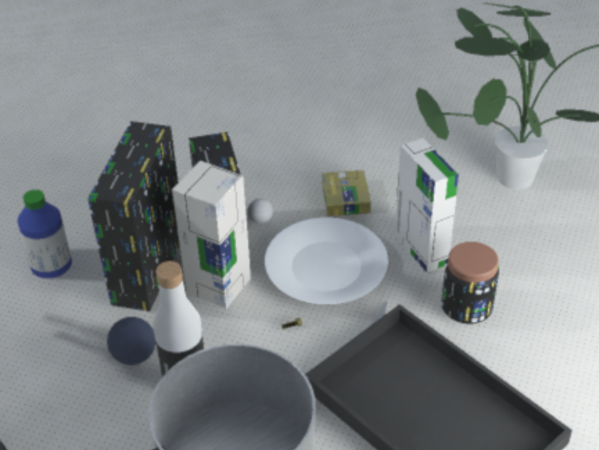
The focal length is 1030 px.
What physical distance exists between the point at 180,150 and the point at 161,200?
30.5 centimetres

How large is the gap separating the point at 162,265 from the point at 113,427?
0.255m

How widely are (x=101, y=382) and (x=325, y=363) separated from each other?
307mm

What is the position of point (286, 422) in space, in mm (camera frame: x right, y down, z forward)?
(-17, 259, 1344)

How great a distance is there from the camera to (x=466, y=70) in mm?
1931

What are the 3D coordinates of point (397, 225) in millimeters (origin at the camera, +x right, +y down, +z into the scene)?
(150, 1, 1585)

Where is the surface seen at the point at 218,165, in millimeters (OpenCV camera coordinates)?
(-116, -84, 1481)

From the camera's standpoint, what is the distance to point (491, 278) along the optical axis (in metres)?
1.417

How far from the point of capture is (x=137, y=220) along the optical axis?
1.391 m

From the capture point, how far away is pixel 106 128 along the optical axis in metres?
1.820

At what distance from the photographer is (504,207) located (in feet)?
5.412

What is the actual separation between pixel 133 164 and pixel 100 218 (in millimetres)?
89

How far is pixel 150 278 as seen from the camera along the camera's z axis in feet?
4.847

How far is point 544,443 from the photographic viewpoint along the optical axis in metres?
1.313

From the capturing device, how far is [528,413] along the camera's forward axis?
1.338 metres

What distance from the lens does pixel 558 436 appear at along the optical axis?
1.289 m
